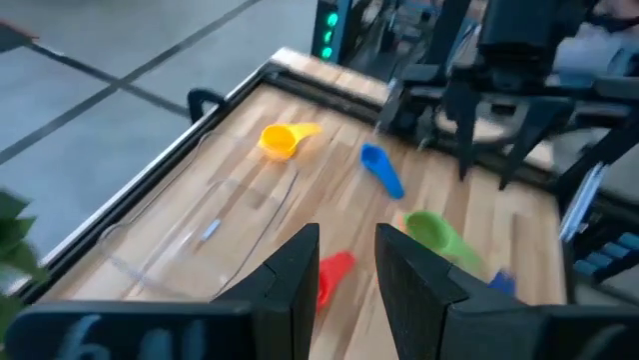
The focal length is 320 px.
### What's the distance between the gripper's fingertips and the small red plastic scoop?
413 millimetres, roughly.

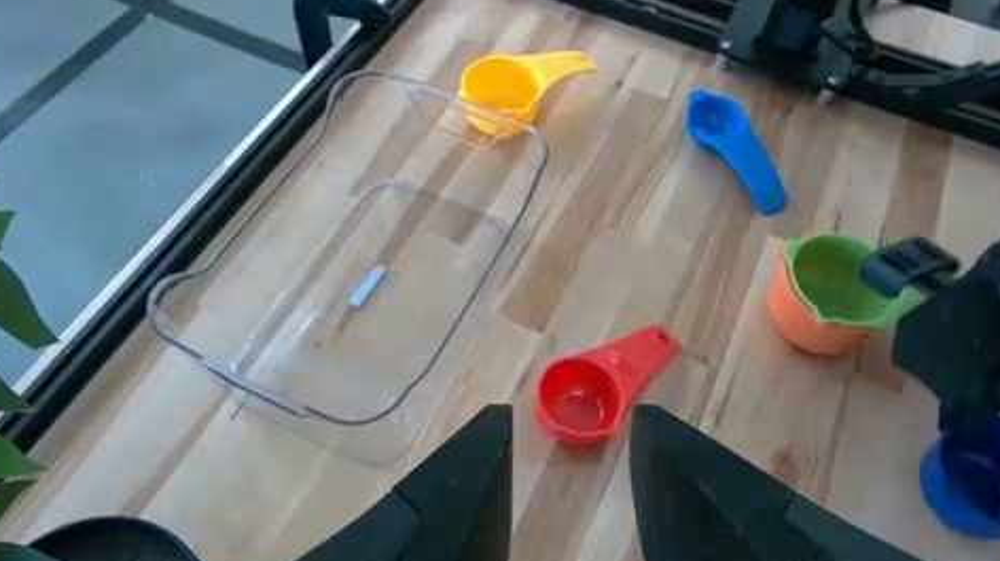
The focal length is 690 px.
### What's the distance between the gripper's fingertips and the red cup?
386 millimetres, roughly.

